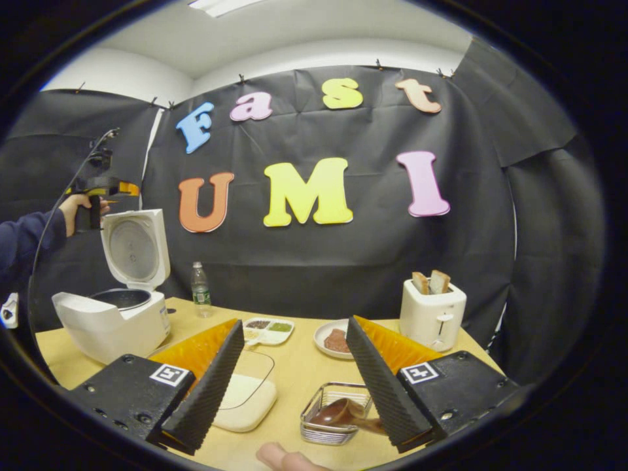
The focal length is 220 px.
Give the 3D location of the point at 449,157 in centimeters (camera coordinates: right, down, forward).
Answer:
(59.9, -38.5, 71.6)

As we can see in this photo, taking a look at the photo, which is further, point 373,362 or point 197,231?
point 197,231

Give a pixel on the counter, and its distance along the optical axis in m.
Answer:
(290,367), 0.384 m

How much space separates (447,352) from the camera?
34.8 cm

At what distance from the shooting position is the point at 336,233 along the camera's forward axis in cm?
81.0

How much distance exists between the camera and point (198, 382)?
0.061 meters

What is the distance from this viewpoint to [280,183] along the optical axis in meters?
0.880

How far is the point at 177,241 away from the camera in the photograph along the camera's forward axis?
0.957 metres

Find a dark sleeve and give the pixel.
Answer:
(19, 243)

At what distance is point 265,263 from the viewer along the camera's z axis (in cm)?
85.0

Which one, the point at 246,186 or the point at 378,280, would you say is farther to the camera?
the point at 246,186

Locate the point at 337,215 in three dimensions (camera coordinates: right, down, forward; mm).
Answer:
(95, -89, 821)

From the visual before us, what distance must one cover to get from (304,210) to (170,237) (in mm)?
770

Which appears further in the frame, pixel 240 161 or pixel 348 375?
pixel 240 161

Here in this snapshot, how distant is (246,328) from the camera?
1.858 ft

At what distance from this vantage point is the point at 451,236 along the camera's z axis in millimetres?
721

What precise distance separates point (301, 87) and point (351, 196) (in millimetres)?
776

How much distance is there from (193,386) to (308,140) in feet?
3.243

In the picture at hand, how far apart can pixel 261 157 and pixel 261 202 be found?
0.257m
